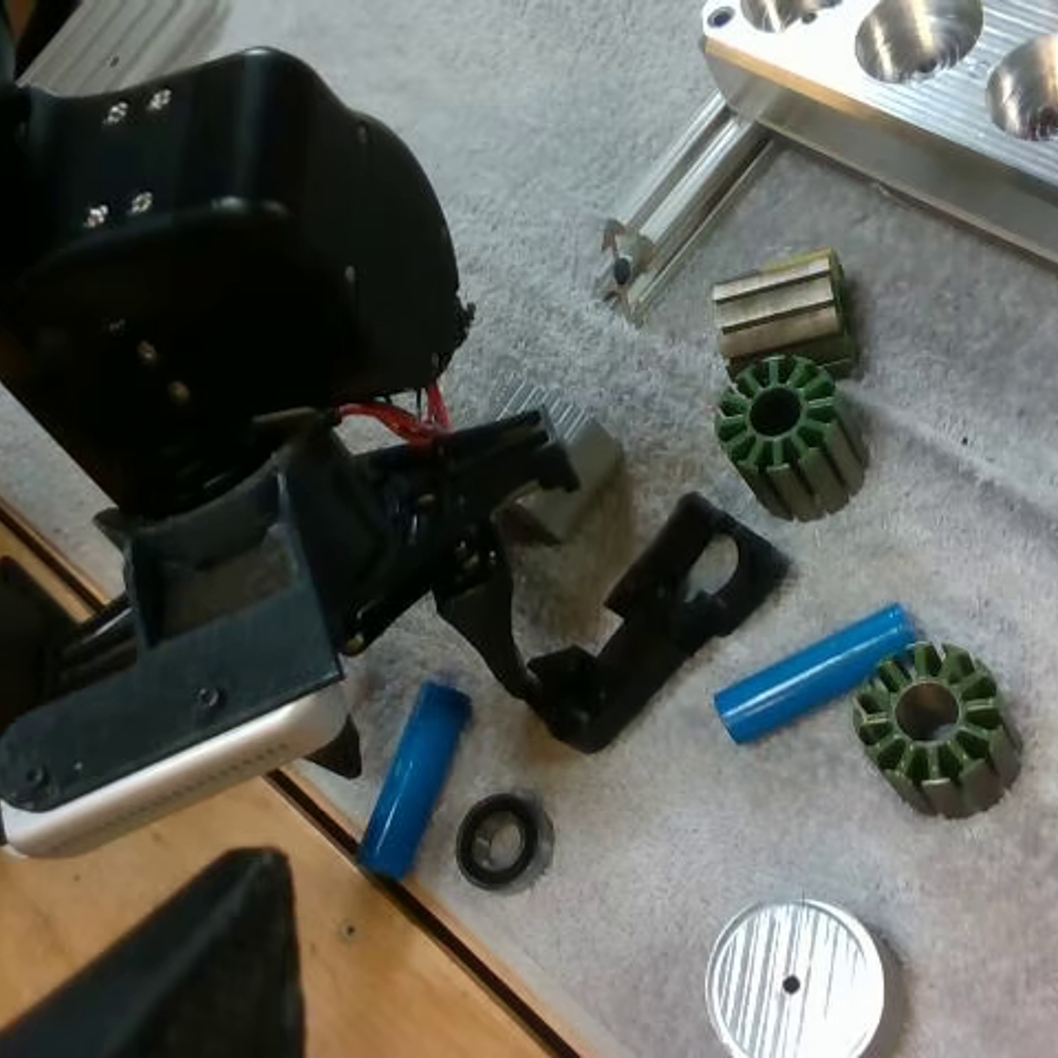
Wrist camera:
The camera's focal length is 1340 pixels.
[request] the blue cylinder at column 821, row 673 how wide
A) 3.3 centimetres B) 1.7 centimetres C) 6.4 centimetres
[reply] B)
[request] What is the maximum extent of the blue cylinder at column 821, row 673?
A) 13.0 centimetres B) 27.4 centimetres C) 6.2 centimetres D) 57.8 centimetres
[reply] C)
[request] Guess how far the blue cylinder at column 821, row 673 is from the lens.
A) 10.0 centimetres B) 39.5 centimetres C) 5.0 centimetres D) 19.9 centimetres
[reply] B)
